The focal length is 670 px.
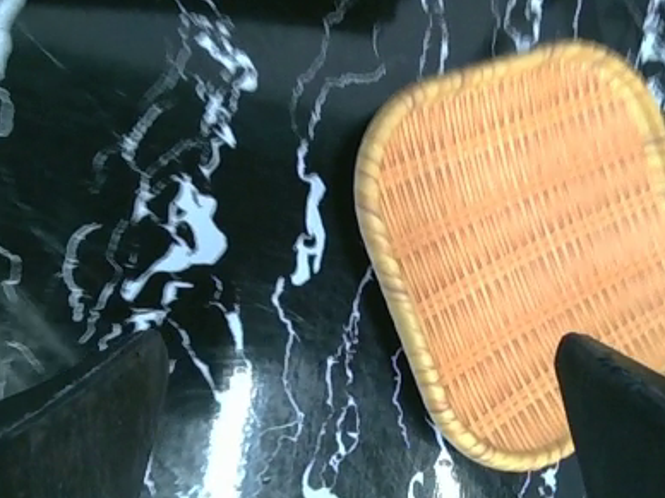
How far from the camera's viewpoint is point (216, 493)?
0.952 ft

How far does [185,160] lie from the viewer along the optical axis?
30.0 centimetres

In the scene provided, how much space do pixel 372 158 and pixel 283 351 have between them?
0.318 ft

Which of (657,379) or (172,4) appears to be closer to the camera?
(657,379)

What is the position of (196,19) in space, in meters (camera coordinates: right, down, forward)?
(-0.061, -0.104, 0.308)

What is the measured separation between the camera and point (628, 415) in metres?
0.108

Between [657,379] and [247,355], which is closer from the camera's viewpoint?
[657,379]

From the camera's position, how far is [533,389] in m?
0.335

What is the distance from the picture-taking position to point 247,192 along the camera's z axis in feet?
1.012

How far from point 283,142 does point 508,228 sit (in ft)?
0.407

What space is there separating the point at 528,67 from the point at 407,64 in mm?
63

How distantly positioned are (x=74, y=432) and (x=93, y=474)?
1.1 centimetres

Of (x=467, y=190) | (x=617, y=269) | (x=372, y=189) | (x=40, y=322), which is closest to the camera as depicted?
(x=40, y=322)

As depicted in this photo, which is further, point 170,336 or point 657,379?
point 170,336

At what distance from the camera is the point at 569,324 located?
0.350 metres

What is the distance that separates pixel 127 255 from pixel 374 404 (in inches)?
5.21

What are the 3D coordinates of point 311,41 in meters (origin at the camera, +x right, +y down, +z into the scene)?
(-0.010, -0.100, 0.327)

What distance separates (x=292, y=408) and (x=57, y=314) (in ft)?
0.353

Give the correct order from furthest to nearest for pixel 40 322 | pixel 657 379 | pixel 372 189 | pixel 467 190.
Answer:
1. pixel 467 190
2. pixel 372 189
3. pixel 40 322
4. pixel 657 379

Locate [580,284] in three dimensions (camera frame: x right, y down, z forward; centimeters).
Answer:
(13.6, 2.0, 35.7)

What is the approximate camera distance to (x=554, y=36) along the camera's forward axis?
1.250 ft

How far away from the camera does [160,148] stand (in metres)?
0.297

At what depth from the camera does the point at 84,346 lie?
0.278 m
